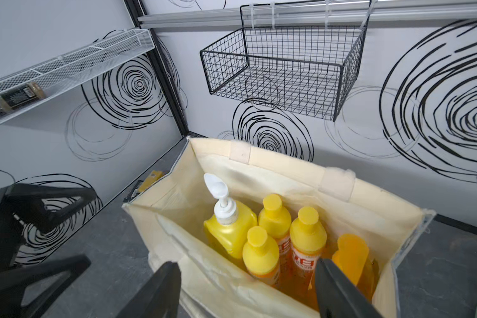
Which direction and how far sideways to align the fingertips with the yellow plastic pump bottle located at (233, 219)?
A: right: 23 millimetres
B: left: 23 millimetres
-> B
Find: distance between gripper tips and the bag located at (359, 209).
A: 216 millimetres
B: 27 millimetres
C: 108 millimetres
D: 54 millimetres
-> A
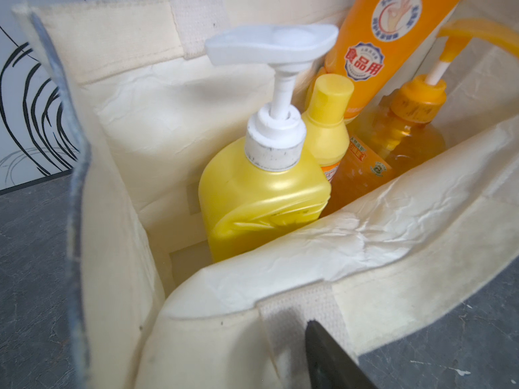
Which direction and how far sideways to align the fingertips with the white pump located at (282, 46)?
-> Right: 19 millimetres
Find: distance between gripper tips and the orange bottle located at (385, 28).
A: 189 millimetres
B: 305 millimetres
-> A
